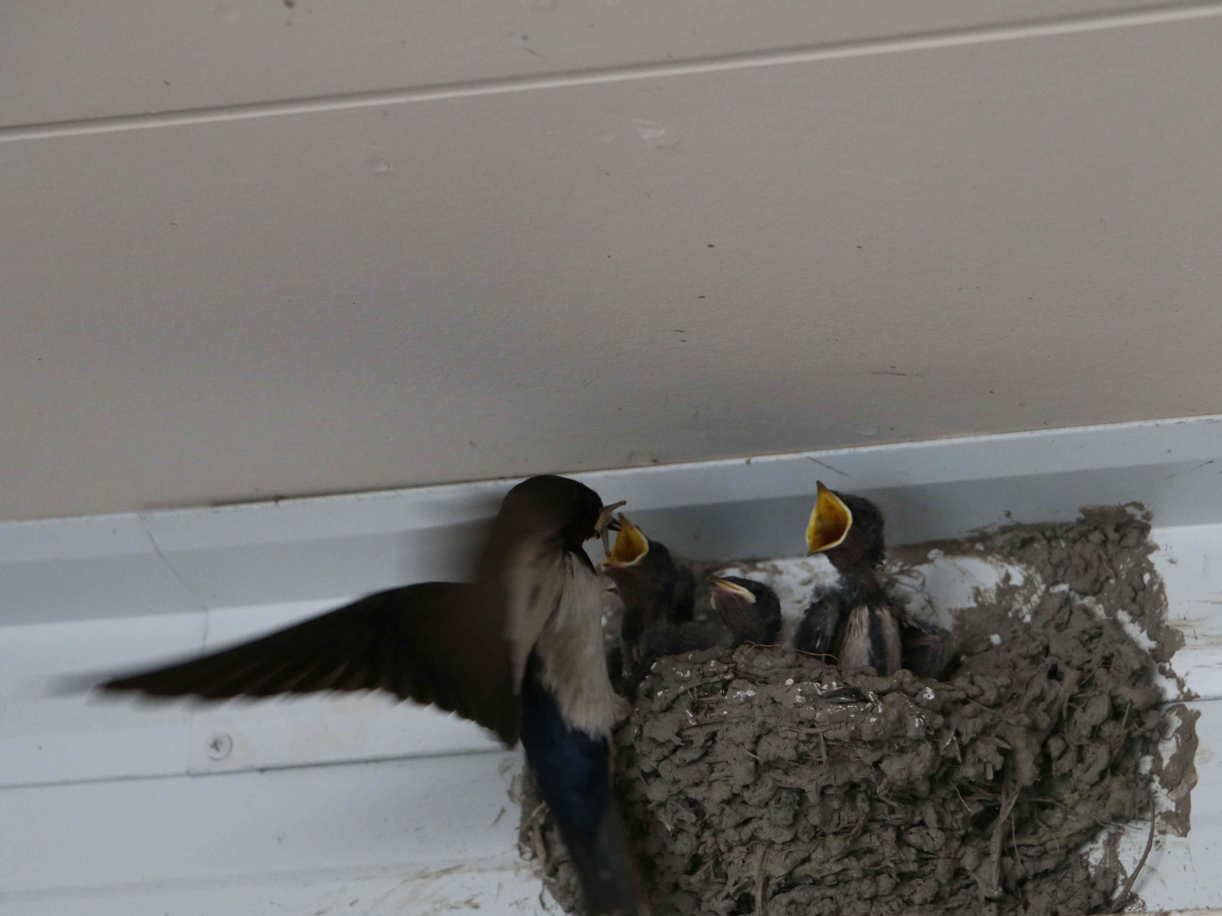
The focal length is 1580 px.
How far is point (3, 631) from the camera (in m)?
0.578
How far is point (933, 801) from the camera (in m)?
0.459
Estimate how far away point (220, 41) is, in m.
0.366
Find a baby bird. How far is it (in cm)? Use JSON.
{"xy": [862, 597], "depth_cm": 50.8}
